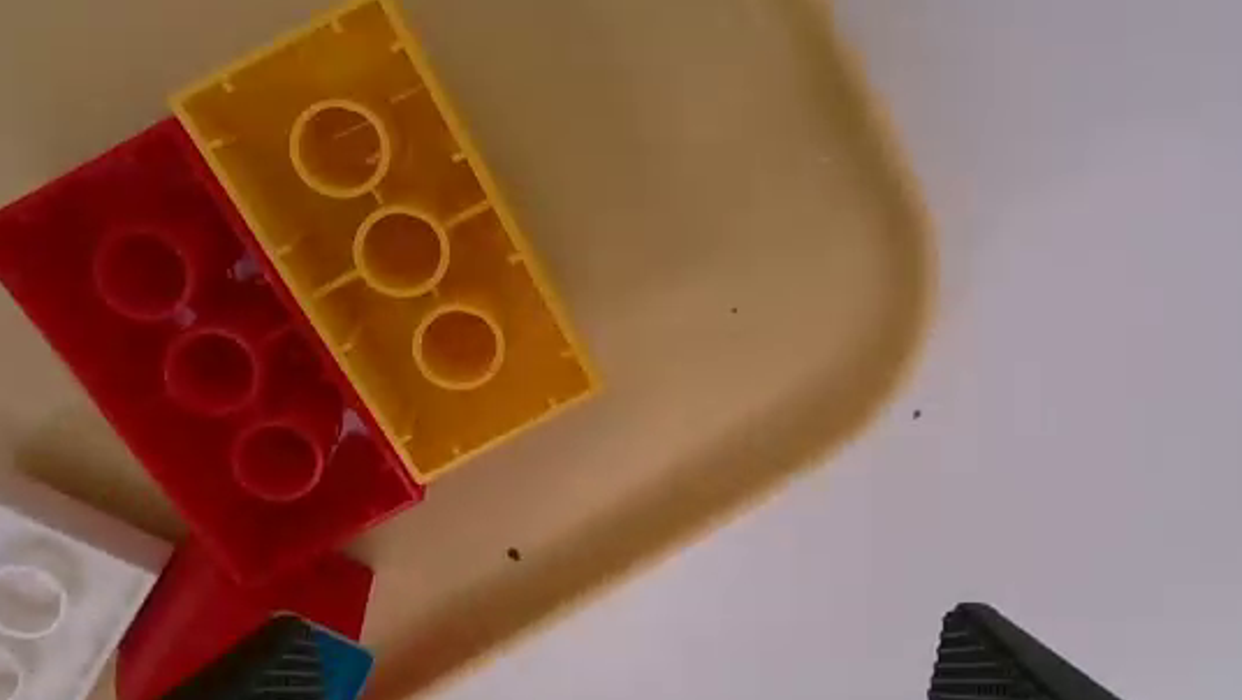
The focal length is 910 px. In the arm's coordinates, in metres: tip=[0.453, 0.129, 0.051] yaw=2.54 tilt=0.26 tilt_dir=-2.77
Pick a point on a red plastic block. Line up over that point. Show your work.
Red plastic block: pixel (121, 256)
Spot straight below the gripper: (570, 430)
Gap right in the picture ≈ -0.064 m
Gap up in the picture ≈ 0.037 m
Picture right, in the arm's axes = (cos(yaw), sin(yaw)) = (cos(2.54), sin(2.54)) = (-0.824, 0.566)
Picture up, in the arm's axes = (-sin(yaw), cos(yaw)) = (-0.566, -0.824)
Move = gap right · picture right + gap up · picture up = -0.064 · (-0.824, 0.566) + 0.037 · (-0.566, -0.824) = (0.032, -0.067) m
Goal = tip + move = (0.453, 0.129) + (0.032, -0.067) = (0.485, 0.062) m
Distance to move = √(0.032² + (-0.067)²) = 0.074 m
Lined up to begin with (within 0.02 m)? 0.074 ≥ 0.02, so no
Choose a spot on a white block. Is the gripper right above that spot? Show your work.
White block: pixel (28, 585)
Spot straight below the gripper: (570, 430)
Gap right in the picture ≈ -0.090 m
Gap up in the picture ≈ -0.018 m
Picture right, in the arm's axes = (cos(yaw), sin(yaw)) = (cos(2.54), sin(2.54)) = (-0.824, 0.566)
Picture up, in the arm's axes = (-sin(yaw), cos(yaw)) = (-0.566, -0.824)
Move = gap right · picture right + gap up · picture up = -0.090 · (-0.824, 0.566) + (-0.018) · (-0.566, -0.824) = (0.084, -0.036) m
Goal = tip + move = (0.453, 0.129) + (0.084, -0.036) = (0.537, 0.093) m
Distance to move = √(0.084² + (-0.036)²) = 0.091 m
Lined up (within 0.02 m)? 0.091 ≥ 0.02, so no
